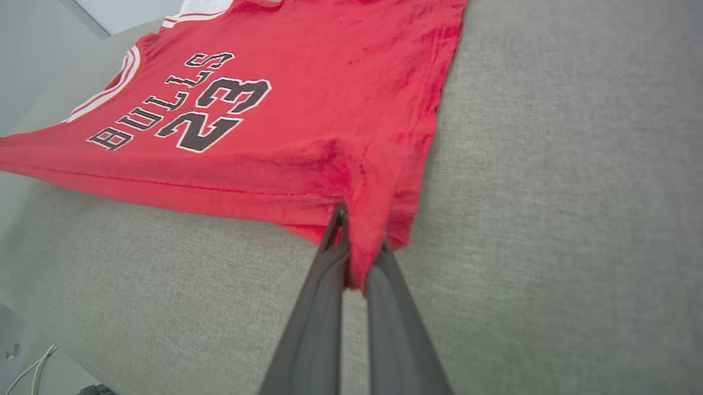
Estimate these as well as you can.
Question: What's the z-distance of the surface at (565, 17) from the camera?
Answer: It's roughly 19.6 cm from the lens.

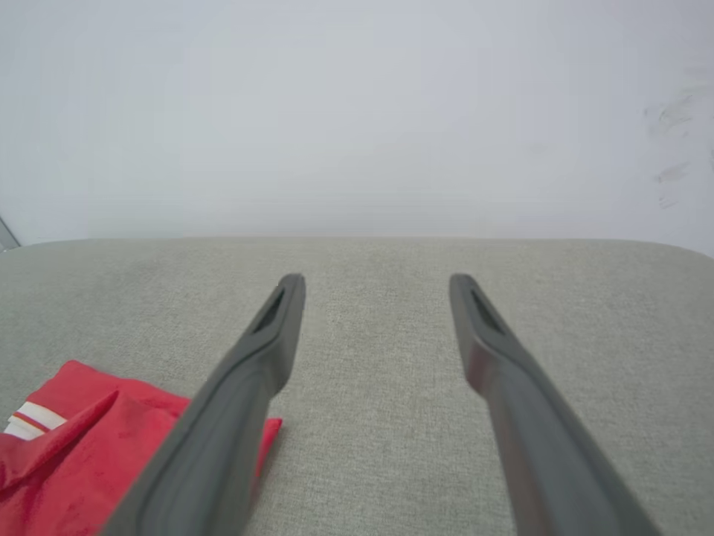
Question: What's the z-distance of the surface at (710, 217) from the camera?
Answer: It's roughly 54.5 cm from the lens.

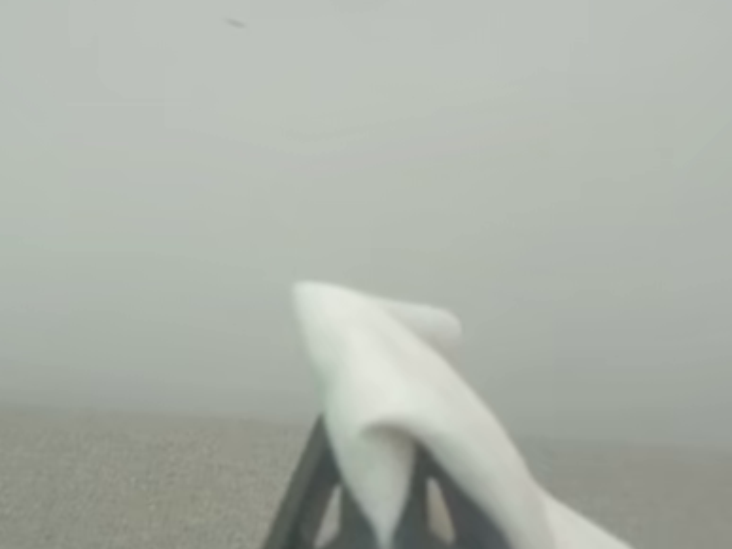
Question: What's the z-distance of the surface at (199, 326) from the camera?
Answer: It's roughly 62.9 cm from the lens.

